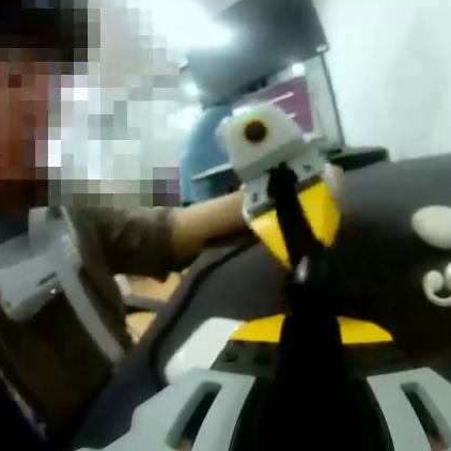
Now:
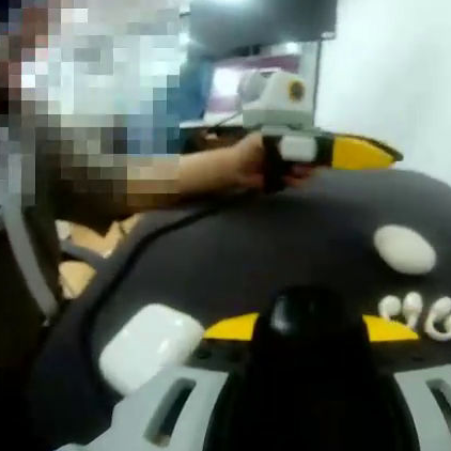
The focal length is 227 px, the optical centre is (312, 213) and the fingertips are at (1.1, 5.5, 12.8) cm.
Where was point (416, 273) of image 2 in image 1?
out of view
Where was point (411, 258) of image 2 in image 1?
out of view
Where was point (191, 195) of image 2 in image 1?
[235, 230]
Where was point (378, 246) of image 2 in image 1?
[417, 229]
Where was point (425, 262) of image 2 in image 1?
out of view
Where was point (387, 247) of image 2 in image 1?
[425, 228]
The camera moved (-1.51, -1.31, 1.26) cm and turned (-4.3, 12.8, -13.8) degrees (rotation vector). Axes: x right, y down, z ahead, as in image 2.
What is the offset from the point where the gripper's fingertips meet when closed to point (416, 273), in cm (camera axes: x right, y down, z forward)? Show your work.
Same point in image 1: out of view, so can't triangulate
Depth by eye ≈ 16.2 cm
Right of the camera ≈ 8.2 cm
Down from the camera ≈ 4.7 cm
From the fingertips = (right, down, depth) − fingertips = (8.2, 4.7, 16.2) − (1.1, 5.5, 12.8) = (7.1, -0.8, 3.4) cm
Between the fingers? no
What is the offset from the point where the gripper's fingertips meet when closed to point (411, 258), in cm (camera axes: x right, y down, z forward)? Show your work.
Same point in image 1: out of view, so can't triangulate
Depth by eye ≈ 16.6 cm
Right of the camera ≈ 7.9 cm
Down from the camera ≈ 3.5 cm
From the fingertips = (right, down, depth) − fingertips = (7.9, 3.5, 16.6) − (1.1, 5.5, 12.8) = (6.8, -2.0, 3.8) cm
Between the fingers? no
